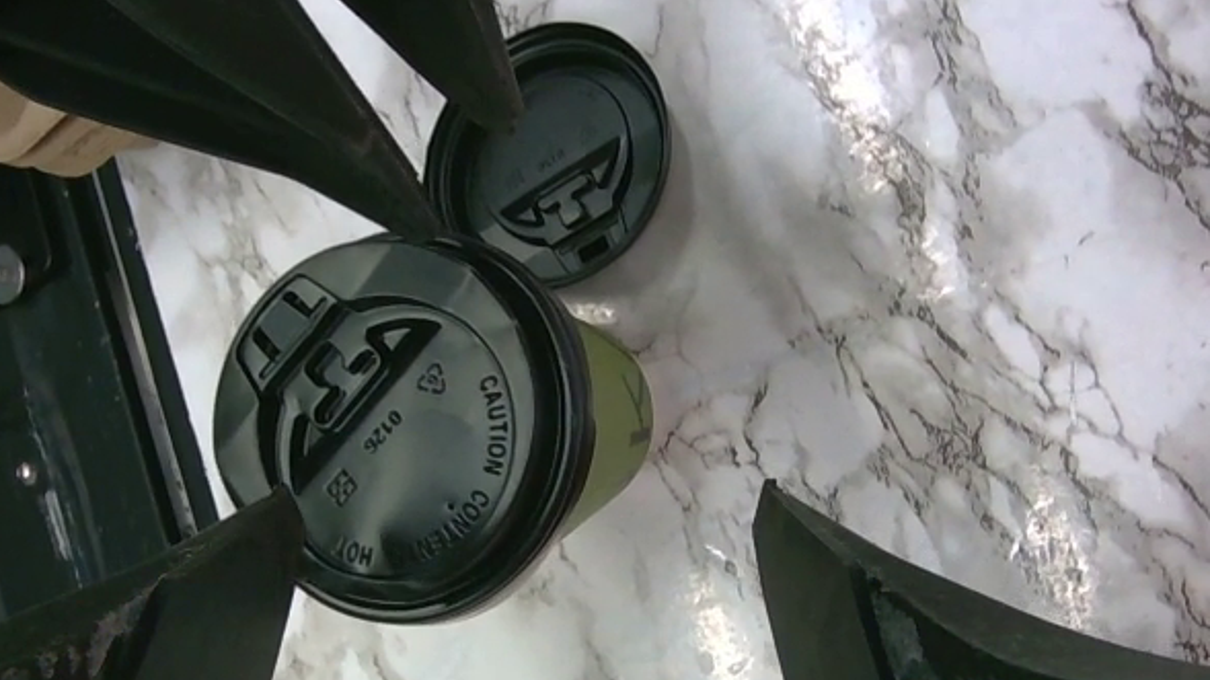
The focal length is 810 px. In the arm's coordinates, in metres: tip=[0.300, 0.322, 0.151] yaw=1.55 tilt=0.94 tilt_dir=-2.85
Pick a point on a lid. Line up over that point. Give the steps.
Lid: pixel (403, 383)
Spot straight below the gripper: (566, 501)
Offset right in the picture ≈ -0.036 m
Offset up in the picture ≈ 0.025 m
Picture right, in the arm's axes = (cos(yaw), sin(yaw)) = (cos(1.55), sin(1.55)) = (0.021, 1.000)
Picture up, in the arm's axes = (-sin(yaw), cos(yaw)) = (-1.000, 0.021)
Move = offset right * picture right + offset up * picture up = -0.036 * (0.021, 1.000) + 0.025 * (-1.000, 0.021) = (-0.026, -0.035) m
Goal = tip + move = (0.300, 0.322) + (-0.026, -0.035) = (0.274, 0.287) m
Length of the move = sqrt((-0.026)^2 + (-0.035)^2) = 0.044 m
Lined up before moving (within 0.02 m)? 0.044 >= 0.02, so no
